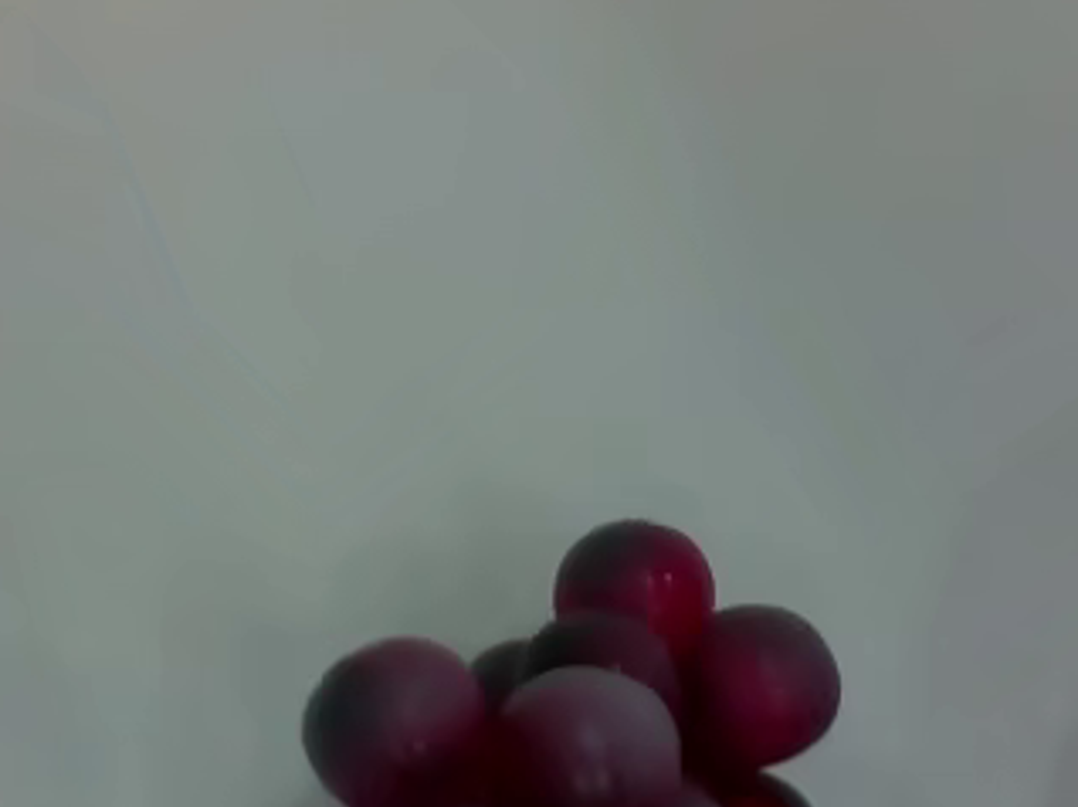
<question>For my lab report, what is the width of the grape near 394,713, in centimeters?</question>
<answer>1.8</answer>
<question>Quick one: depth of the grape near 394,713, in centimeters?</question>
<answer>20.3</answer>
